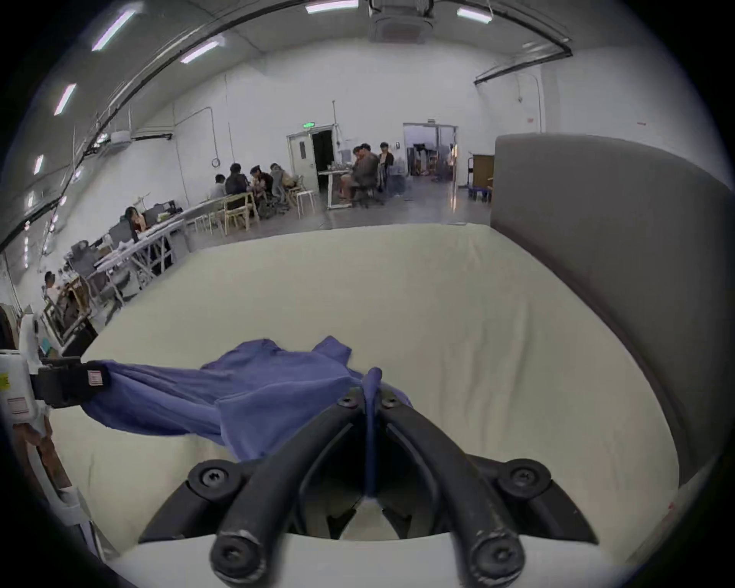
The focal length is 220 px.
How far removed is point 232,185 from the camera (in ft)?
10.254

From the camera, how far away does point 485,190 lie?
4136 mm

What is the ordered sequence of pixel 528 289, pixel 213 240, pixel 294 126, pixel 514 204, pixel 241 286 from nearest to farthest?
pixel 528 289, pixel 241 286, pixel 514 204, pixel 213 240, pixel 294 126

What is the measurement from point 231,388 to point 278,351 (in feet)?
0.410

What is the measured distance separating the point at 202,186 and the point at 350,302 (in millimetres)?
8613

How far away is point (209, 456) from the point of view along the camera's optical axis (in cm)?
22.3

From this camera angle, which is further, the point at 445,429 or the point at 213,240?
the point at 213,240

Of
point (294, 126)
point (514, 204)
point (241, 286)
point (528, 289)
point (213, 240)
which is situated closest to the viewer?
point (528, 289)

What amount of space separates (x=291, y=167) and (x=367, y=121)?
2.679 m

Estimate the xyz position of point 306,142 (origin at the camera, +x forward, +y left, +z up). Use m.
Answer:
(5.403, 1.846, 4.576)

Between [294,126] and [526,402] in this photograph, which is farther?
[294,126]

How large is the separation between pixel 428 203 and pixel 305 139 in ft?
14.195

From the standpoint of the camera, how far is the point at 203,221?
165.21 inches

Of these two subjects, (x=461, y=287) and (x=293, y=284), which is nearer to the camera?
(x=461, y=287)

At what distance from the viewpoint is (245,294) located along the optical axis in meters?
0.635

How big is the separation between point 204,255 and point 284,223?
8.890 ft

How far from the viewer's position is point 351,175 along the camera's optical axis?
11.877ft

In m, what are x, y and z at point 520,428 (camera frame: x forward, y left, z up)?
(0.240, -0.237, -0.208)

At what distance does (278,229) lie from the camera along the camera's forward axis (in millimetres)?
3272

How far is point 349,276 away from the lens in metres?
0.672

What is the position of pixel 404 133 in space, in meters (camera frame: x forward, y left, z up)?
(5.349, -1.118, 4.861)

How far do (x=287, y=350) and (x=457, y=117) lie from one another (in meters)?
7.714

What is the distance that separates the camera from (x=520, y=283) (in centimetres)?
56.8
